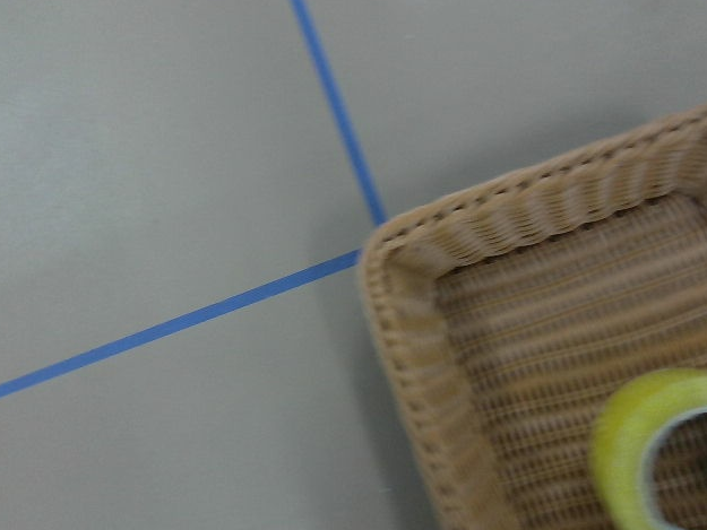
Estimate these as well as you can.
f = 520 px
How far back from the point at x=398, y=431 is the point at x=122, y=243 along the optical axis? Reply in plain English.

Relative to the camera, the point at x=122, y=243 is deeper than the point at x=398, y=431 by 0.064 m.

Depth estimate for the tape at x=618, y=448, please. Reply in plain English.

From the viewpoint of this photo, the tape at x=618, y=448 is 0.288 m away.

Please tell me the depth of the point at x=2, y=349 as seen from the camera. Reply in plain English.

The point at x=2, y=349 lies at roughly 0.426 m from the camera.

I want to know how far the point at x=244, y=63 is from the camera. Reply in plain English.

Looking through the camera, the point at x=244, y=63 is about 0.404 m away.

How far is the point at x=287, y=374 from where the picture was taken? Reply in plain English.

The camera depth at the point at x=287, y=374 is 0.369 m.

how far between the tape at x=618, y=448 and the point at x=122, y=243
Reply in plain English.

The direct distance between the tape at x=618, y=448 and the point at x=122, y=243 works out to 0.369 m.

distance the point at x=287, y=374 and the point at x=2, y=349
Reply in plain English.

The segment joining the point at x=287, y=374 and the point at x=2, y=349 has a length of 0.247 m.

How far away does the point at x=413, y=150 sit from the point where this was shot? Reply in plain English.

From where the picture was taken, the point at x=413, y=150 is about 0.370 m away.

